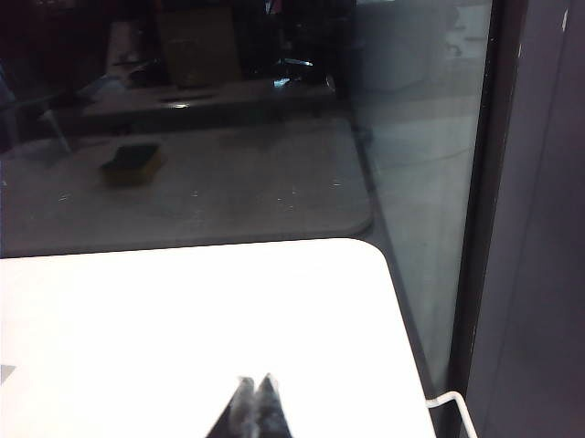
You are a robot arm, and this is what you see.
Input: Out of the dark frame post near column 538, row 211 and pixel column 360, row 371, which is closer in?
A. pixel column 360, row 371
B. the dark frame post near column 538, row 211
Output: A.
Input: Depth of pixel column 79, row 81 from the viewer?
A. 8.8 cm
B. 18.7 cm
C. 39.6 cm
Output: C.
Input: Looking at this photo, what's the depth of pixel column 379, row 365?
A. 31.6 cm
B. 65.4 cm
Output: A.
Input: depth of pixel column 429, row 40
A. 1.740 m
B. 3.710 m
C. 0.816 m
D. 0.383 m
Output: D.
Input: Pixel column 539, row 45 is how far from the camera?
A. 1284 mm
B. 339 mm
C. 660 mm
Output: B.
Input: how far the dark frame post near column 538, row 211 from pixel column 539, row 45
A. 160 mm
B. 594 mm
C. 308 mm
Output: A.
